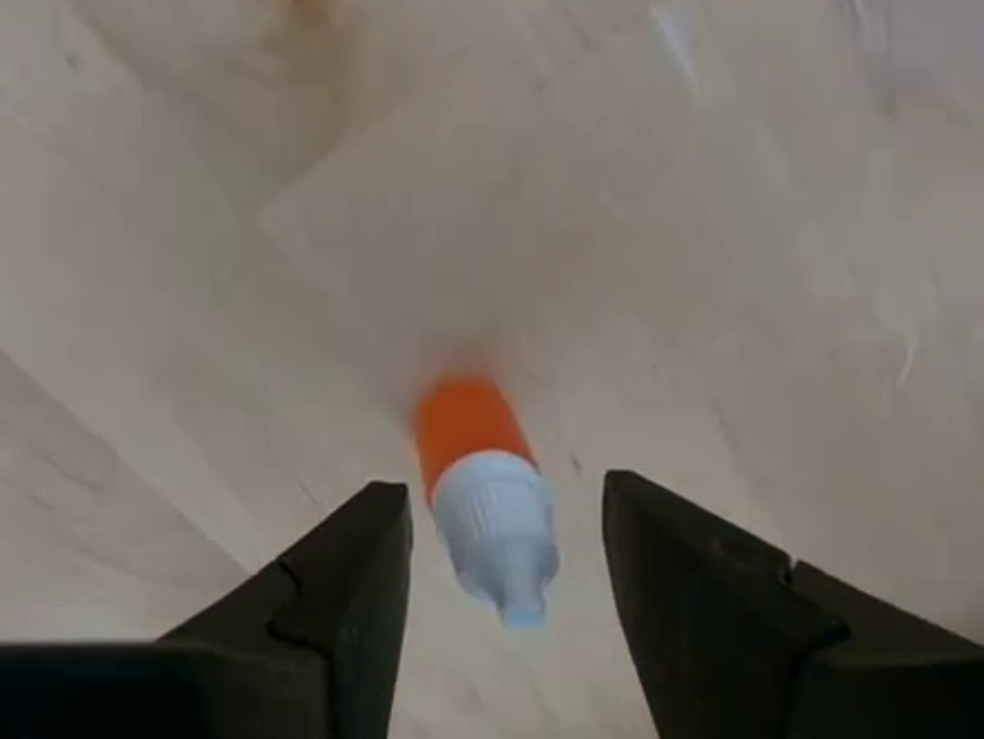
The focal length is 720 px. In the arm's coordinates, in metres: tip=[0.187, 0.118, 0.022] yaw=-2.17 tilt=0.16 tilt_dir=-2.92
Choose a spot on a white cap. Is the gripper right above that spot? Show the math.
White cap: pixel (496, 518)
Spot straight below the gripper: (509, 496)
Offset right in the picture ~ -0.004 m
Offset up in the picture ~ 0.002 m
Picture right, in the arm's axes = (cos(yaw), sin(yaw)) = (cos(-2.17), sin(-2.17)) = (-0.564, -0.826)
Picture up, in the arm's axes = (-sin(yaw), cos(yaw)) = (0.826, -0.564)
Move = offset right * picture right + offset up * picture up = -0.004 * (-0.564, -0.826) + 0.002 * (0.826, -0.564) = (0.004, 0.002) m
New position = tip + move = (0.187, 0.118) + (0.004, 0.002) = (0.191, 0.120) m
Length of the move = sqrt(0.004**2 + 0.002**2) = 0.004 m
Lined up (within 0.02 m)? 0.004 < 0.02, so yes
